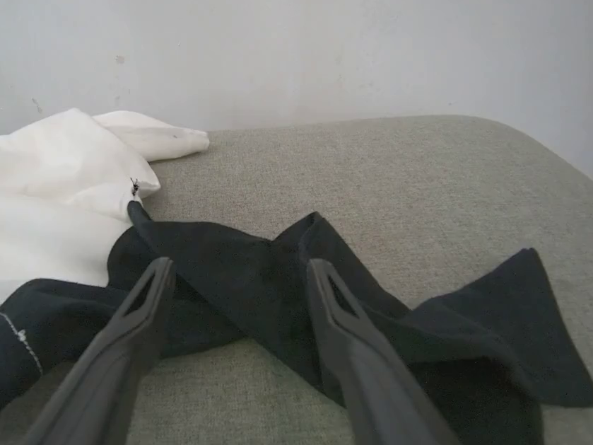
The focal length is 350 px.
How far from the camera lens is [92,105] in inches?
16.29

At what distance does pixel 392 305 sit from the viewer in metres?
0.177

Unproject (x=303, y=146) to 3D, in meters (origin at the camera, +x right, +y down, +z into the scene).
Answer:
(0.005, -0.069, 0.320)

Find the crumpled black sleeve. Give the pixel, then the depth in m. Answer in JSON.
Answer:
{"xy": [426, 338], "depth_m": 0.158}

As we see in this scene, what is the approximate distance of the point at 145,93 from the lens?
41.7cm

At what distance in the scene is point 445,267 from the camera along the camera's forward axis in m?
0.213

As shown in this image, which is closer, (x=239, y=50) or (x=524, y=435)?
(x=524, y=435)

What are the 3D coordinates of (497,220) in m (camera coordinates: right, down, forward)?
(0.131, -0.001, 0.253)

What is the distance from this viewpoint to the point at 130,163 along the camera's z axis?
0.754ft

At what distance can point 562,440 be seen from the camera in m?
0.150

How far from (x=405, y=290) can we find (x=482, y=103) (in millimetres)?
418

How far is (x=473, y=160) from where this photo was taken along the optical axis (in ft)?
1.040

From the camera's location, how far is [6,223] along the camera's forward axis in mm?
178

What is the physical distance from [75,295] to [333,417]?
4.73 inches

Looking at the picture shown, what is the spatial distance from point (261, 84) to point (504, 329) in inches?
14.62

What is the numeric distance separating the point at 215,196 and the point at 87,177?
8.9cm

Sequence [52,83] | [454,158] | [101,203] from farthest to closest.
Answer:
[52,83]
[454,158]
[101,203]
